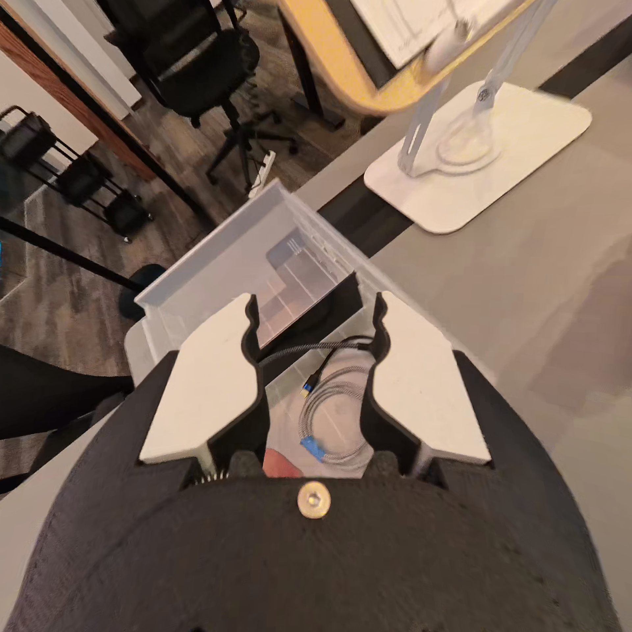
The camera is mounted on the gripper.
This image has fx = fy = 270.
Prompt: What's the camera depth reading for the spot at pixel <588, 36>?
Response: About 34.8 centimetres.

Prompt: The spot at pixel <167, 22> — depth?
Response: About 130.1 centimetres.

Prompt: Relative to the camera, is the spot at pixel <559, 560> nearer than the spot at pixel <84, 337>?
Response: Yep.

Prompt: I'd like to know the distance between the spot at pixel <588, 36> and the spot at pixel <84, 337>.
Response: About 238.9 centimetres.

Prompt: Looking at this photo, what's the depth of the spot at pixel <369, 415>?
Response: About 7.1 centimetres.

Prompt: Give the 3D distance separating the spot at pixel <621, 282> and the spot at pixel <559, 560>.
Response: About 31.5 centimetres.

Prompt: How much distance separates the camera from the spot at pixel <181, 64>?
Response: About 154.6 centimetres.

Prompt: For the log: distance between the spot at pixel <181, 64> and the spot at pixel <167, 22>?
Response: About 25.2 centimetres.

